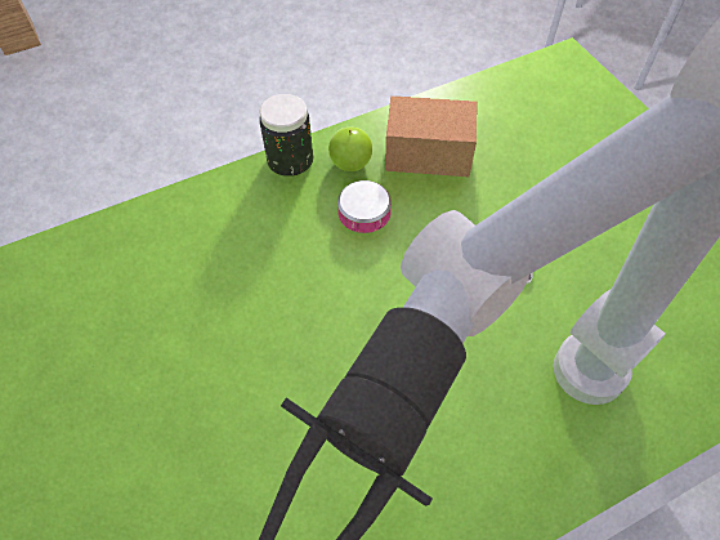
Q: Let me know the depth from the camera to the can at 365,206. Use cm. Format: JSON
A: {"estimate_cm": 98.3}
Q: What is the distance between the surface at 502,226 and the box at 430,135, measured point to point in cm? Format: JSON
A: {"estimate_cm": 55.2}
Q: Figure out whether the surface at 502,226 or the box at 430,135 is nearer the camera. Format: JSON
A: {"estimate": "surface at 502,226"}
